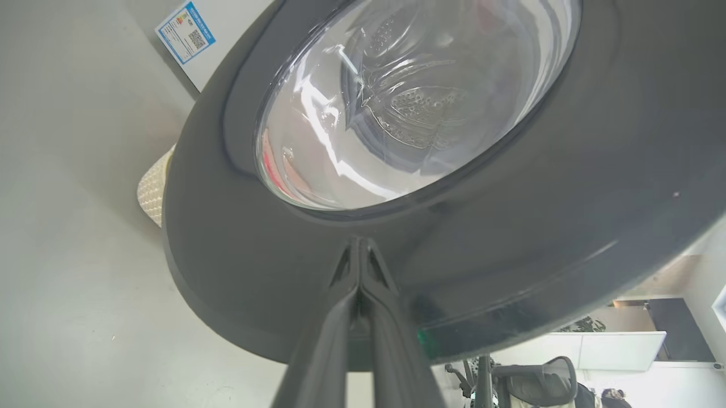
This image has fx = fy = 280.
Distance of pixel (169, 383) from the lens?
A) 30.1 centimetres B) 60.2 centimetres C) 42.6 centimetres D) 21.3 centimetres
C)
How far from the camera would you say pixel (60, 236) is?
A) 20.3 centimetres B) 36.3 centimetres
B)
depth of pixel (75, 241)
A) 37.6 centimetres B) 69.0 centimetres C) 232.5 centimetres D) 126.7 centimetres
A)
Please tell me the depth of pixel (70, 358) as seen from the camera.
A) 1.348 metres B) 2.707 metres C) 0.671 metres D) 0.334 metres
D)
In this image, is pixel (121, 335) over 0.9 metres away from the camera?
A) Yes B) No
B)
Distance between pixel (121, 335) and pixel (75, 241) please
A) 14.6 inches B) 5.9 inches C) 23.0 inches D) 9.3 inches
B)
